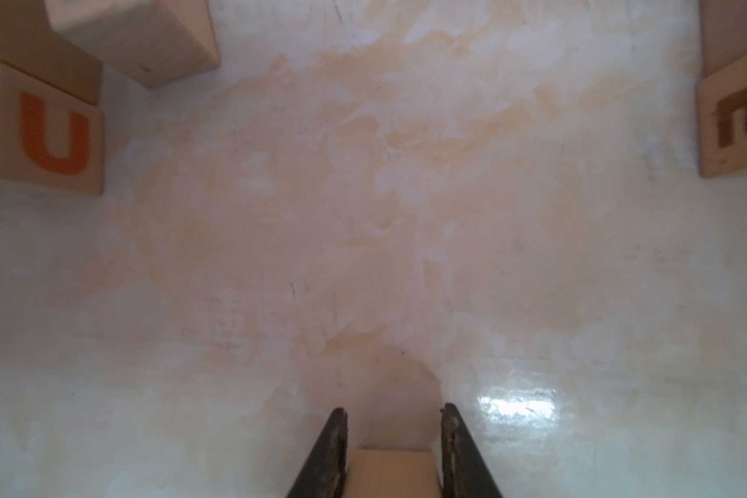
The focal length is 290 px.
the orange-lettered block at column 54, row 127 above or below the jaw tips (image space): Above
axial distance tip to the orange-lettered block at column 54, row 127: 3.5 centimetres
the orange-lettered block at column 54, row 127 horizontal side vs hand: Left
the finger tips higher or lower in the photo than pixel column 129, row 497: Higher
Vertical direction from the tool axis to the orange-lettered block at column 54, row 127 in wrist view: Up
